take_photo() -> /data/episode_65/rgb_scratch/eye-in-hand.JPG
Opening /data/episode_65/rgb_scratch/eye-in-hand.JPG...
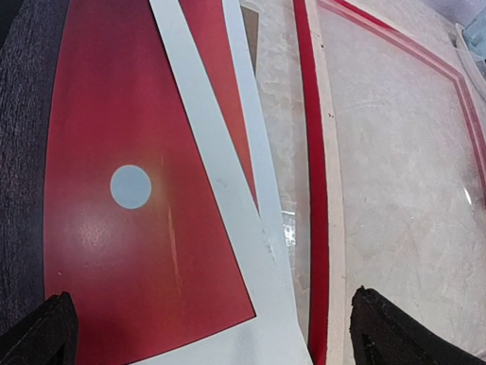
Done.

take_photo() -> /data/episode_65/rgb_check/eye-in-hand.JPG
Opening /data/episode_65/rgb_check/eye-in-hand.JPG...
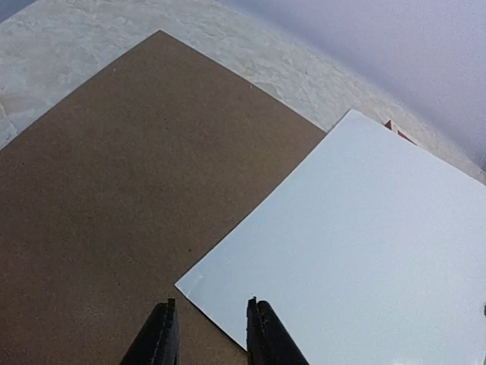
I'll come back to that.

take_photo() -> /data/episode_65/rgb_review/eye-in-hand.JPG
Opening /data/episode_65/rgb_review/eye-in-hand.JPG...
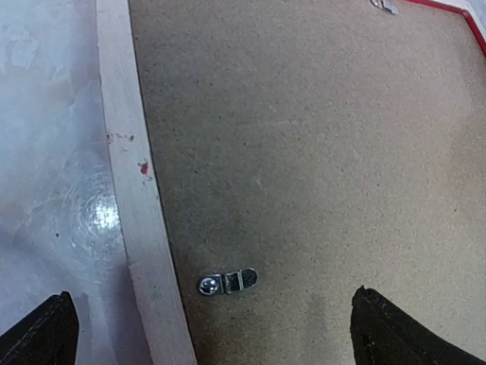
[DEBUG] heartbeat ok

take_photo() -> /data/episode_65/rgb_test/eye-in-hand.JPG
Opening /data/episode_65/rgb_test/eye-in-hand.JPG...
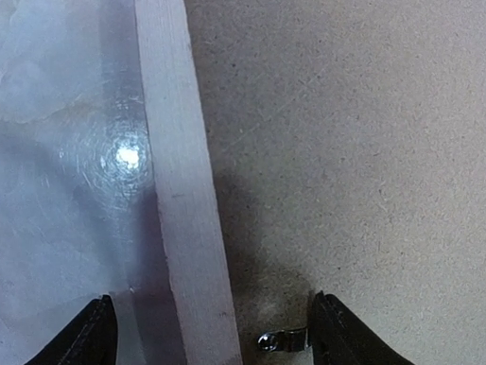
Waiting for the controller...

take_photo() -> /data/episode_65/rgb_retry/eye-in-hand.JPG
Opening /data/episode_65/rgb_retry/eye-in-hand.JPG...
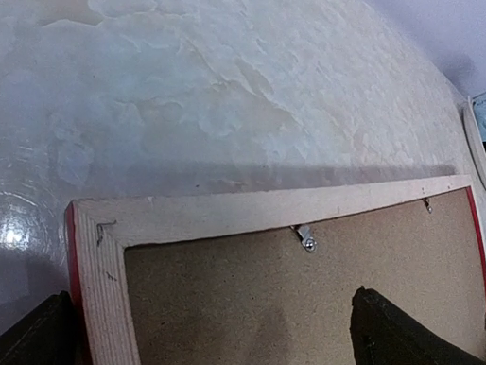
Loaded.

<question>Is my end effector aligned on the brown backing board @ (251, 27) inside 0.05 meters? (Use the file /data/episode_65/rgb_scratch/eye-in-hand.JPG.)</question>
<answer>No.</answer>
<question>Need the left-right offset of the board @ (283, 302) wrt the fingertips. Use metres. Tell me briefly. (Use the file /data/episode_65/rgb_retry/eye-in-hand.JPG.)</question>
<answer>Approximately 0.032 meters to the right.</answer>
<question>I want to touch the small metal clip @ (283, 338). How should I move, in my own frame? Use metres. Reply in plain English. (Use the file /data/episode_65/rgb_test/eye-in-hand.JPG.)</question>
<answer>0.023 meters to the right, 0.010 meters down and 0.004 meters back from the fingertips.</answer>
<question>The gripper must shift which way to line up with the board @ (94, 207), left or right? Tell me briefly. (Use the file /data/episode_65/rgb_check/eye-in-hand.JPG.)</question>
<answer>Left, as far as I can tell.</answer>
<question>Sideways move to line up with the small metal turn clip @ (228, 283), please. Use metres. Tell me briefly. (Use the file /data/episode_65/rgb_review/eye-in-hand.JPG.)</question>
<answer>Approximately 0.007 meters to the right.</answer>
